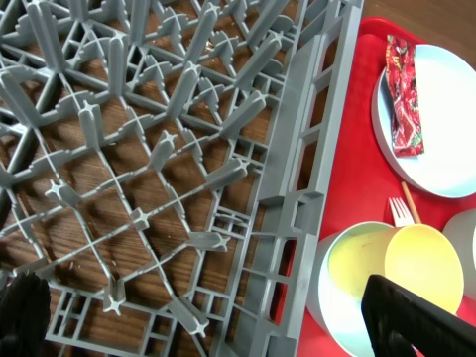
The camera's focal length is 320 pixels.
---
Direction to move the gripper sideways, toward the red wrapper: right.
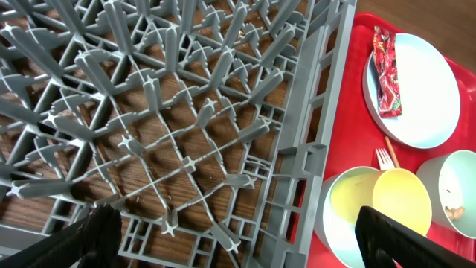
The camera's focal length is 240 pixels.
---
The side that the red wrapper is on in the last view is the right.
